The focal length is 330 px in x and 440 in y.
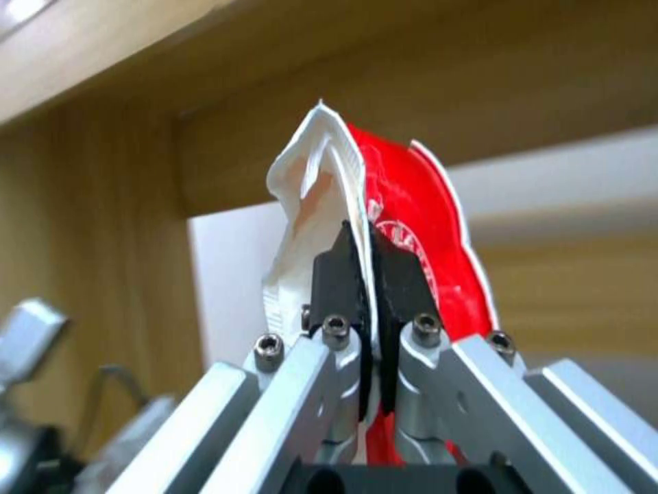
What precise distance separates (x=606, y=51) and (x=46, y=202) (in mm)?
834

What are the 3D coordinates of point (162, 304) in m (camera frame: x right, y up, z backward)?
(-0.358, -0.097, -0.712)

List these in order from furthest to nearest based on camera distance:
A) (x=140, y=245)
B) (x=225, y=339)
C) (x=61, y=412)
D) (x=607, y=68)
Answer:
(x=225, y=339)
(x=140, y=245)
(x=61, y=412)
(x=607, y=68)

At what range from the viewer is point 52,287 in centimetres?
52.8

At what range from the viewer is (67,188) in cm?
55.7

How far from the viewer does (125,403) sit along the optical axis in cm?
62.2

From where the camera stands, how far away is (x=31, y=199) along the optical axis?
51.1cm

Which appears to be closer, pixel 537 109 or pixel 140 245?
pixel 537 109

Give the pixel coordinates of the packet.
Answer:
[384, 206]

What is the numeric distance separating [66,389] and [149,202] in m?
0.295

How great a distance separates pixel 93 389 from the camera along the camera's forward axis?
0.574 meters

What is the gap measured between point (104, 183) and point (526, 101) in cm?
71.7

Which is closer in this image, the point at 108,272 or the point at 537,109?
the point at 537,109

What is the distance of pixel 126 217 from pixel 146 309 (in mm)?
143

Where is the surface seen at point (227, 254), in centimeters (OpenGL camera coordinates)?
(-34.4, -2.5, -111.8)

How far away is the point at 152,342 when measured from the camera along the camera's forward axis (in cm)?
68.4

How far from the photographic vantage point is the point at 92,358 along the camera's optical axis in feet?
1.888

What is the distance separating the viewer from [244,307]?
43.72 inches
